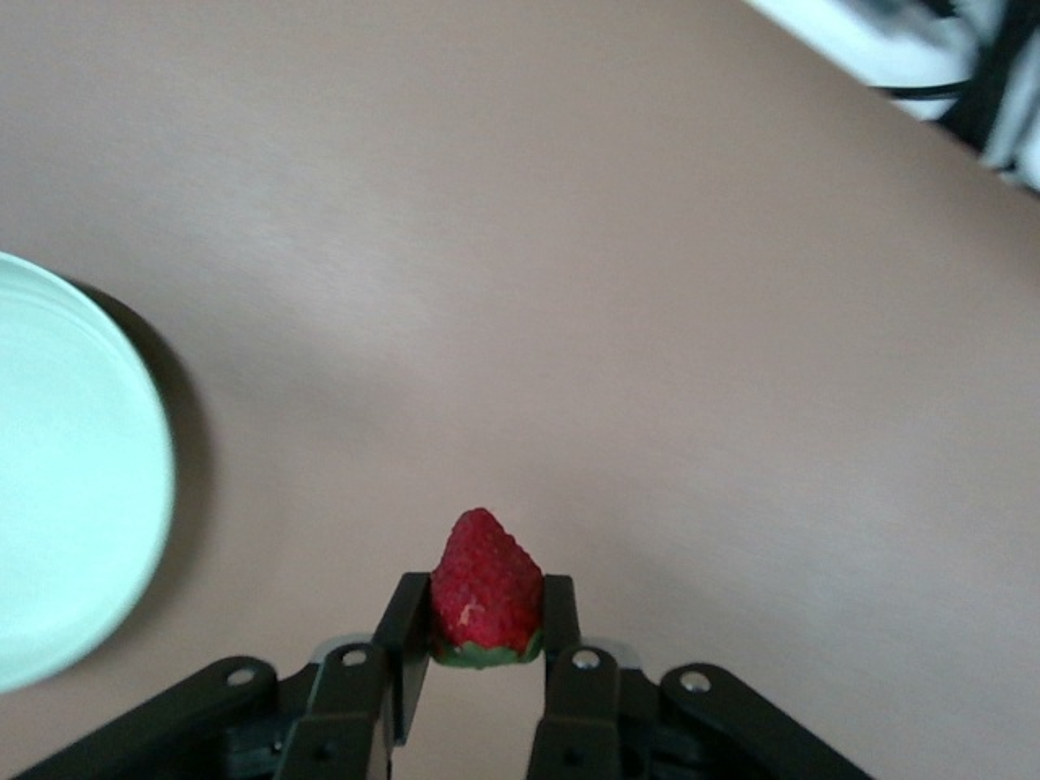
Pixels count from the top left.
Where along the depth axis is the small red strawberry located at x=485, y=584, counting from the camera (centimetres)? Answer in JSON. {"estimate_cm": 14.2}
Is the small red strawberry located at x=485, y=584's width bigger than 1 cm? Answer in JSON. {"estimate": true}
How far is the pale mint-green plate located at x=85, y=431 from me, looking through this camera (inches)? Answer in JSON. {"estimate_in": 11.5}
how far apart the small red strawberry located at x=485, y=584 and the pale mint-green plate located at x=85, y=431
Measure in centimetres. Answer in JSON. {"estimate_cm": 24.9}
